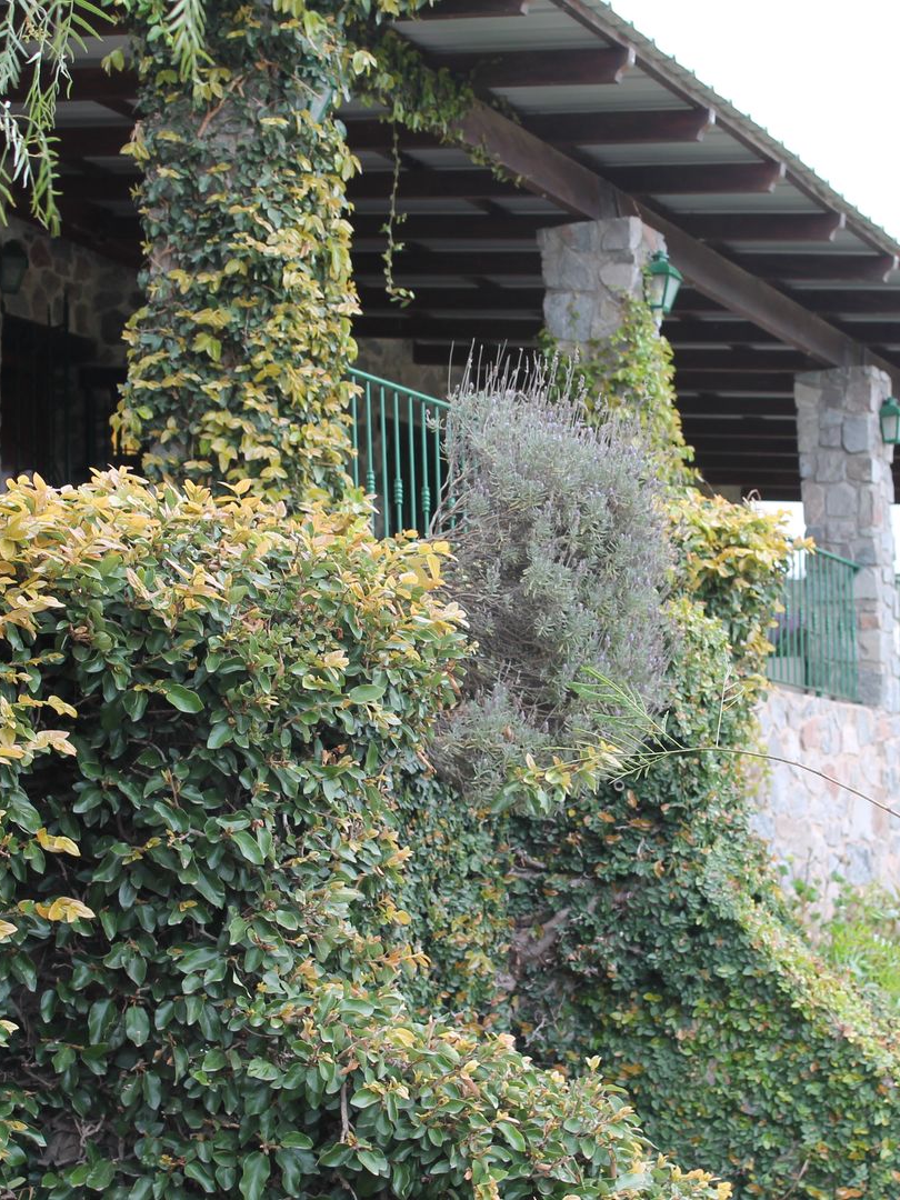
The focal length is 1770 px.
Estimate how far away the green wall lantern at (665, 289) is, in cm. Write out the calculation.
Opposite edges: (664, 250), (659, 321)
Real size ≈ 34.5 cm
Size in the image = √((664 − 659)² + (321 − 250)²) = 71 px
Depth = focal length × real size ÷ size in the image = 1770 × 34.5 ÷ 71 = 860.1 cm
